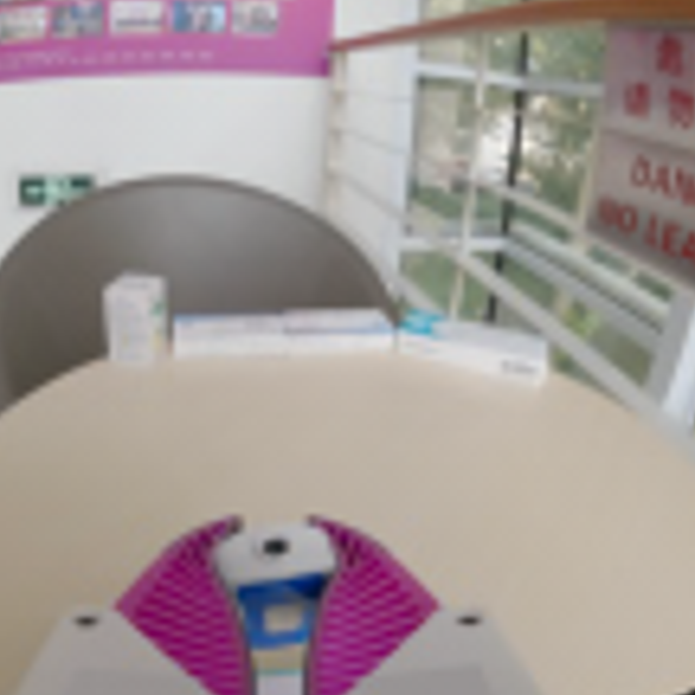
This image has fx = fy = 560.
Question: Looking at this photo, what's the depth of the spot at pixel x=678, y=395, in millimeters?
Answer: 1511 millimeters

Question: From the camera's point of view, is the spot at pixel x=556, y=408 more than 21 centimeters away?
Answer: yep

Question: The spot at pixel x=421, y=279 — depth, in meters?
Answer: 2.842 meters

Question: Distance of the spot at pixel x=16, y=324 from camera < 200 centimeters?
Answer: yep

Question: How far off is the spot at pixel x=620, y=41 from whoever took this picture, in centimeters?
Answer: 61.1 centimeters

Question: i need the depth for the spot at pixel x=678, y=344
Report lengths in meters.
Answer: 1.423 meters

